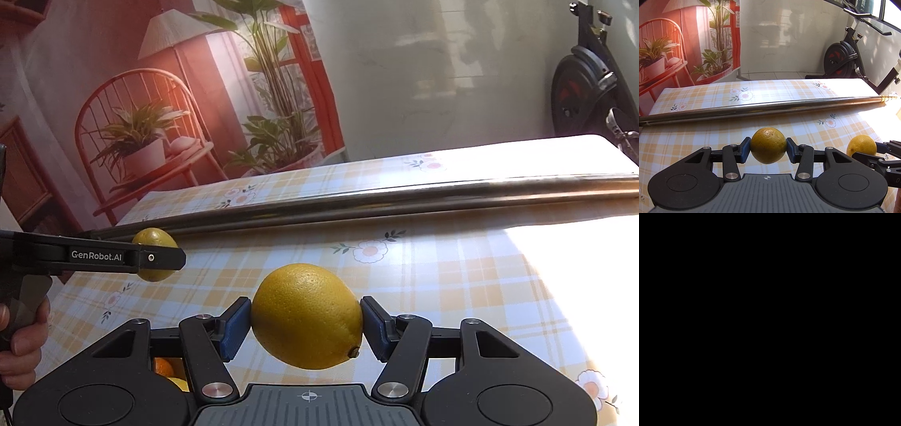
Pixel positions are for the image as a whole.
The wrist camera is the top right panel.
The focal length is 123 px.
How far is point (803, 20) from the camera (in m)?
1.00
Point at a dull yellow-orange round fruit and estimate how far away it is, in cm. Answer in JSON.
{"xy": [768, 145], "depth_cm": 12.2}
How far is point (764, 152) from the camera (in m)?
0.12
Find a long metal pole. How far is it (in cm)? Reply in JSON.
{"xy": [770, 107], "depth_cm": 26.3}
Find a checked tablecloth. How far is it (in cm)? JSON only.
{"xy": [688, 144], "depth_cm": 20.5}
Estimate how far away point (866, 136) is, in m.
0.15
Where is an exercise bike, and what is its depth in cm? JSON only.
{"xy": [845, 57], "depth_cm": 91.3}
